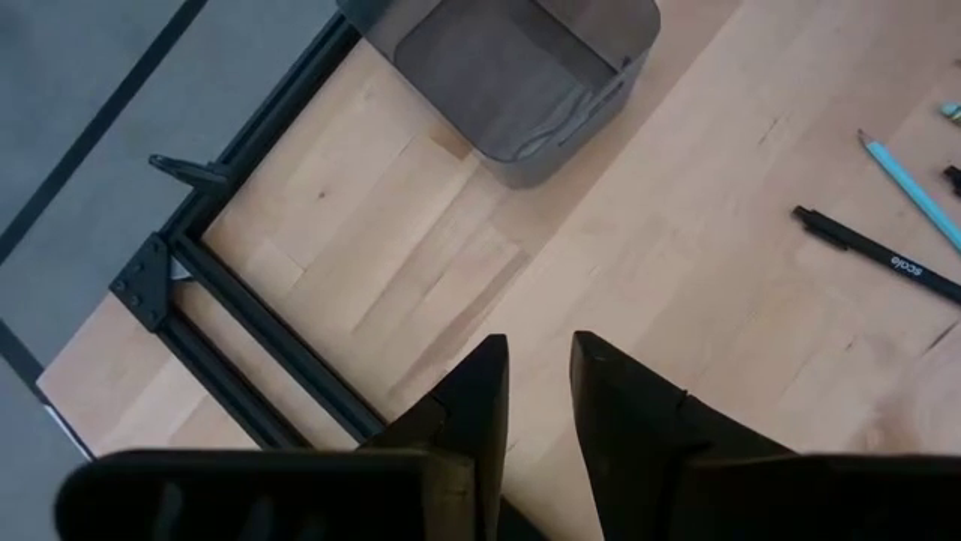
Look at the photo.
Sideways direction to move the gripper toward the black pen located at (822, 226)?
[1] left
[2] right
Answer: 2
Toward which side edge of the image should the pencil located at (916, 193) be moved to line up with the gripper?
[1] right
[2] left
Answer: 2
Pretend the robot grabs the black frame rail located at (174, 257) and brings it to the black pen located at (822, 226). Does the gripper carry it left or right in the frame?
[1] right
[2] left
Answer: 1
